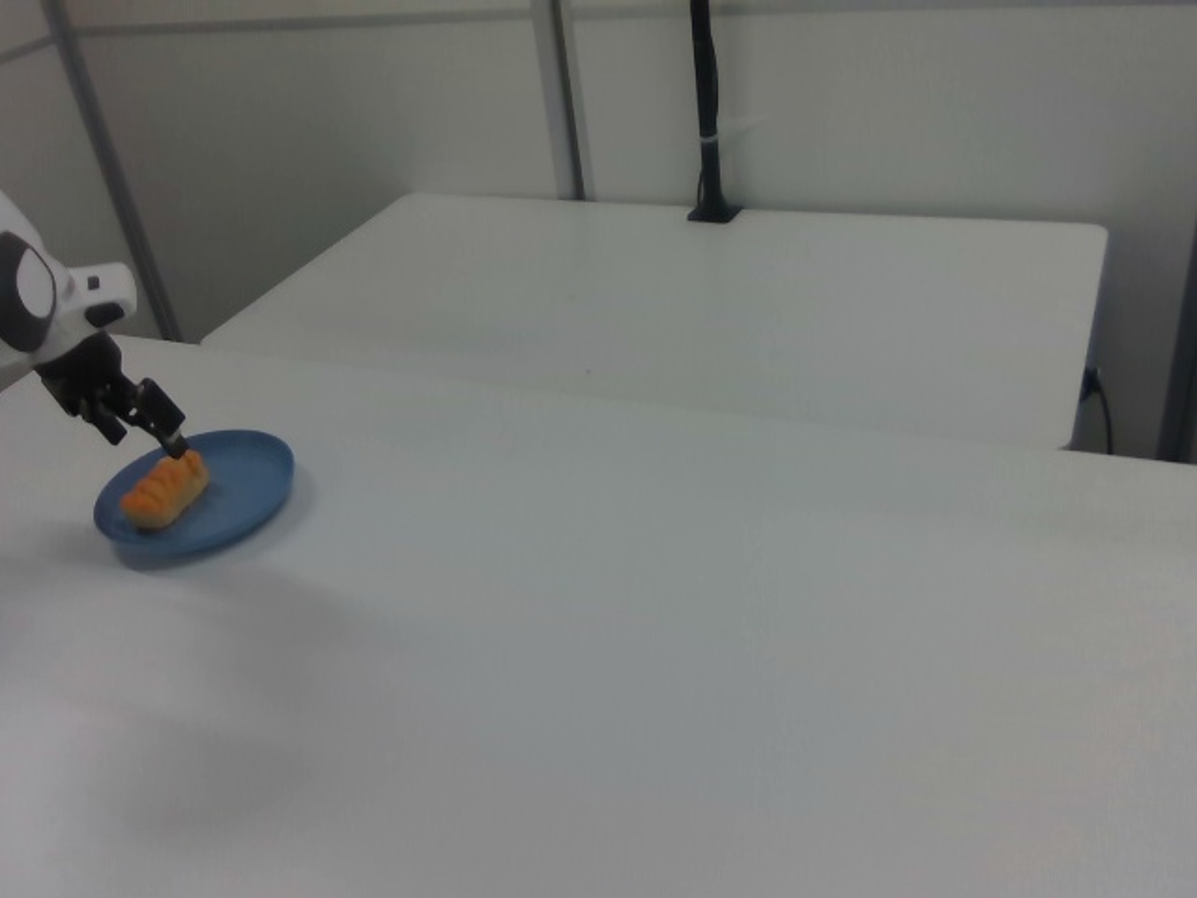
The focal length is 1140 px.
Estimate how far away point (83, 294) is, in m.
1.059
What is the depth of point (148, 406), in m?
1.120
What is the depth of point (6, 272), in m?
0.933
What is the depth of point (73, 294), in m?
1.057
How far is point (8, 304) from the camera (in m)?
0.928
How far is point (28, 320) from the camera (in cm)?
94.5
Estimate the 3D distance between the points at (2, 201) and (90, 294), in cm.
11.1
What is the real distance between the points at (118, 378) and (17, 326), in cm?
18.8
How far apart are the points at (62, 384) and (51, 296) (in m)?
0.138
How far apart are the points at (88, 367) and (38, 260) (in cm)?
13.8
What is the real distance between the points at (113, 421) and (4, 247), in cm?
30.6
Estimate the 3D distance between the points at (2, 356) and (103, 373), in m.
0.162
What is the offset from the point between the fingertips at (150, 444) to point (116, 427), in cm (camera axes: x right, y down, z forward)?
-4.1, -1.8, 1.1
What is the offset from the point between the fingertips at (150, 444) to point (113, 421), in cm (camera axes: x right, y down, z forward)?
-4.3, -2.4, 0.6
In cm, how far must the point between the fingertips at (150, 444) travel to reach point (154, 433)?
7.0
